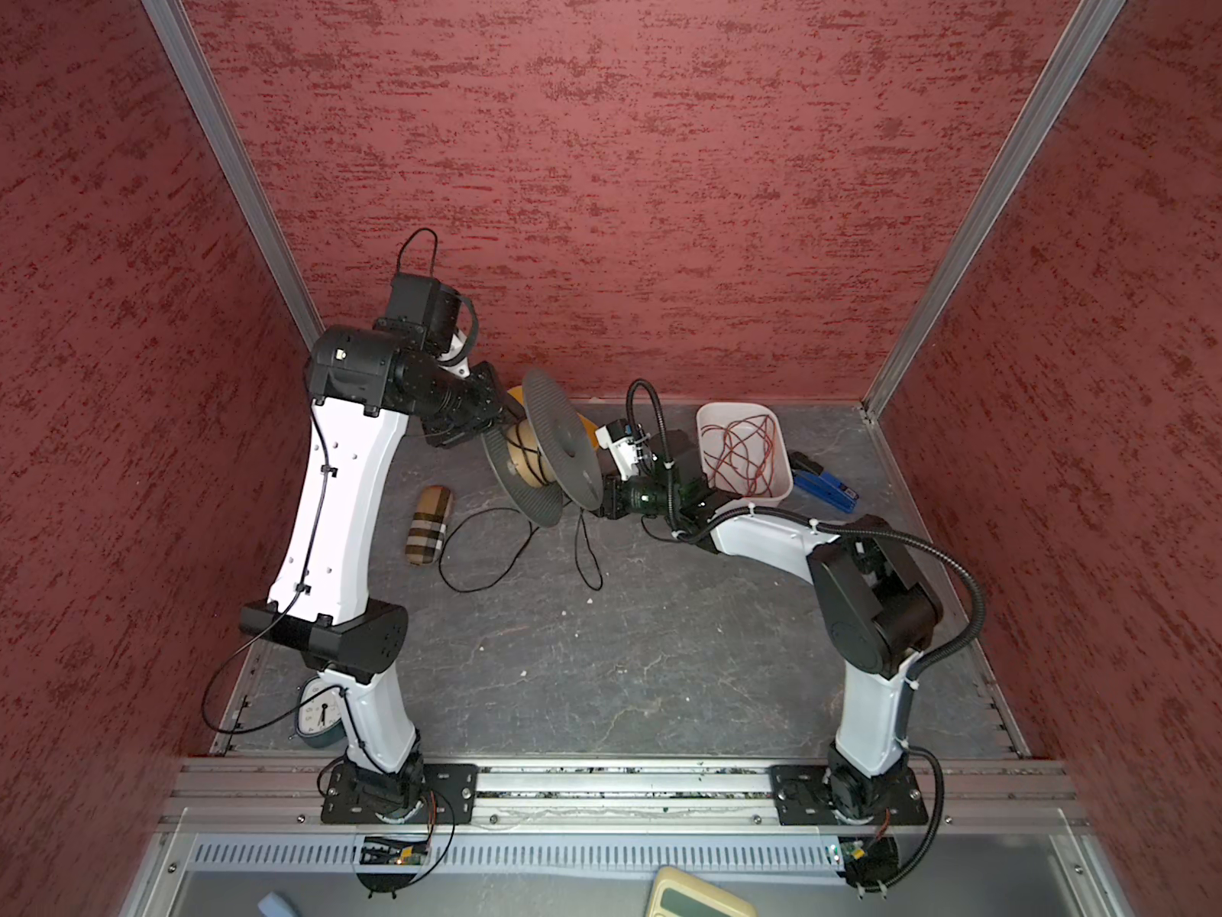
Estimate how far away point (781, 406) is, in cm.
123.2
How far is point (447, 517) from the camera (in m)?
1.024
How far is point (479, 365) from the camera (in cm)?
61.9
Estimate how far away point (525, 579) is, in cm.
97.1
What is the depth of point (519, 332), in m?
1.122
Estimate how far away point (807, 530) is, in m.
0.576
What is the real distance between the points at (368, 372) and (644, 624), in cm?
64.8
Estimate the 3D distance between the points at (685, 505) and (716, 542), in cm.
6.8
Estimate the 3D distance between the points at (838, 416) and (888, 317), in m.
0.228
